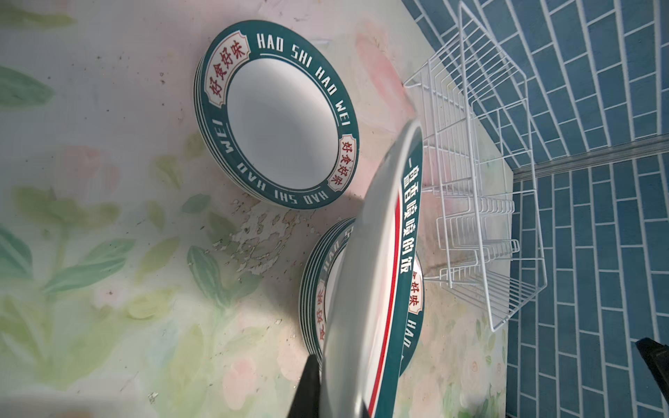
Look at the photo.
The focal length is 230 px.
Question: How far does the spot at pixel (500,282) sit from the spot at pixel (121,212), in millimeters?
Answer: Approximately 832 millimeters.

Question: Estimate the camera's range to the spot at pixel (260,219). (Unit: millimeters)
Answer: The depth is 258 millimeters.

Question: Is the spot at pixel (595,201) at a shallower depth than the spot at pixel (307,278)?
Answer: nope

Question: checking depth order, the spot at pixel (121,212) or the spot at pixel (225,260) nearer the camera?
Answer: The spot at pixel (121,212) is nearer.

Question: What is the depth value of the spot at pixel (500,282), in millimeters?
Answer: It's 667 millimeters away.

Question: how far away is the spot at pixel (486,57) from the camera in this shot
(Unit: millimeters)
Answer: The camera is 543 millimeters from the spot at pixel (486,57).

